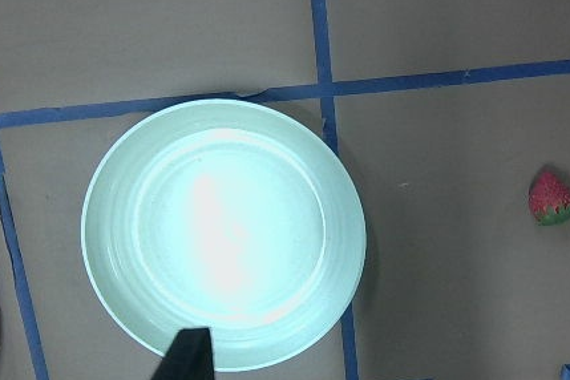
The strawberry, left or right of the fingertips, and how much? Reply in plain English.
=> It comes to 12.2cm right.
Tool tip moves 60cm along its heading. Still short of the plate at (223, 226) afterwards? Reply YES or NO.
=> NO
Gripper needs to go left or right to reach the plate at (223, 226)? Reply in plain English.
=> It's left for the plate at (223, 226).
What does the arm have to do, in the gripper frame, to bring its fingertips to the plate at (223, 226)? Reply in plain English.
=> It's 11.3cm left, 4.7cm down and 28.9cm forward in the gripper's frame.
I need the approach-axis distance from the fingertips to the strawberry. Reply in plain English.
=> 28.6cm.
